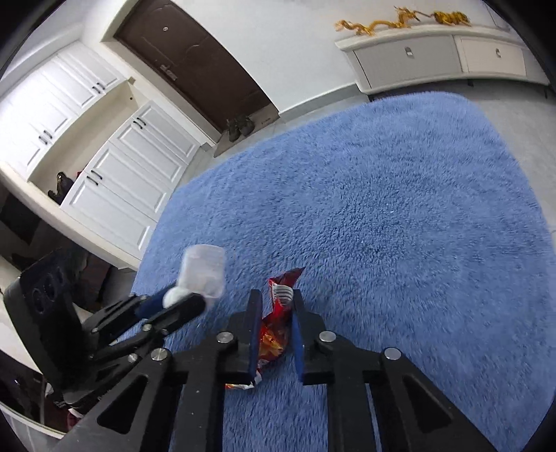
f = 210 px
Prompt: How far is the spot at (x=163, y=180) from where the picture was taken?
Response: around 173.4 centimetres

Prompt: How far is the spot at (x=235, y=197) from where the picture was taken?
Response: around 28.1 centimetres

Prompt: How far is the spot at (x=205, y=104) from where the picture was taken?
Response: around 189.7 centimetres

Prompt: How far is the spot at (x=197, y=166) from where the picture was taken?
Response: around 209.3 centimetres

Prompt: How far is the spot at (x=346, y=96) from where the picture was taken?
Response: around 112.9 centimetres

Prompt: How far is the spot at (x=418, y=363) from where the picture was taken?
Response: around 8.6 centimetres

